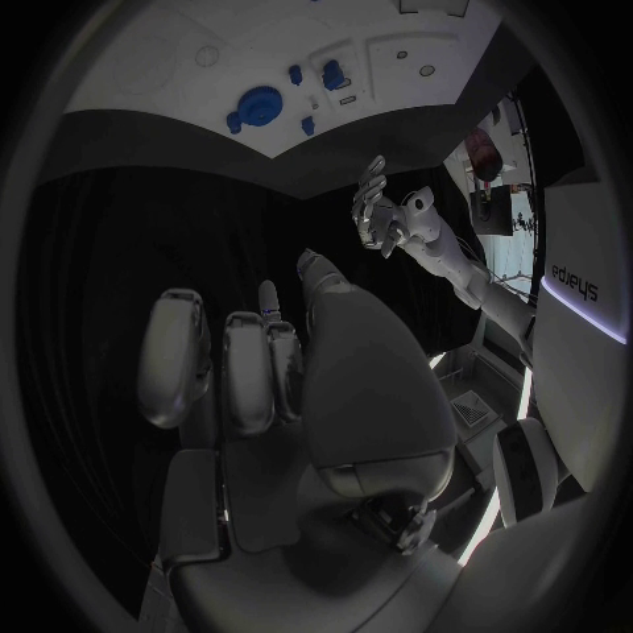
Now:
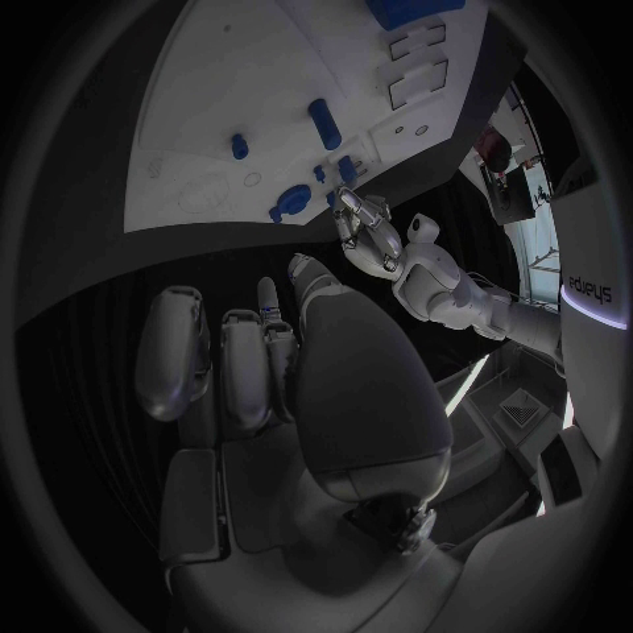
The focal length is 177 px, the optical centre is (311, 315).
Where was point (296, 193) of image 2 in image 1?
[262, 95]
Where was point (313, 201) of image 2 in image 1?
[284, 120]
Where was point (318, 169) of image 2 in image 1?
[295, 70]
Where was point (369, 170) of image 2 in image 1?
[358, 102]
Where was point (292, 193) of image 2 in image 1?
[257, 93]
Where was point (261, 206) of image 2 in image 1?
[217, 105]
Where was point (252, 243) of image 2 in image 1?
[205, 165]
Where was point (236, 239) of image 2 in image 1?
[184, 152]
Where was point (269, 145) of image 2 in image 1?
[234, 0]
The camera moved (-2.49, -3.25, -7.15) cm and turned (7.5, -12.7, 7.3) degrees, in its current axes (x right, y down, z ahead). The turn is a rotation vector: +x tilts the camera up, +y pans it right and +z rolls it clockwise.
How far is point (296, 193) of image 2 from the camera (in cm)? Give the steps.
Match in image 1: (262, 95)
Lens distortion: too large to triangulate
Depth by eye: about 26.0 cm
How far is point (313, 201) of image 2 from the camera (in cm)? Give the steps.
Match in image 1: (284, 120)
Lens distortion: too large to triangulate
Depth by eye: about 33.7 cm
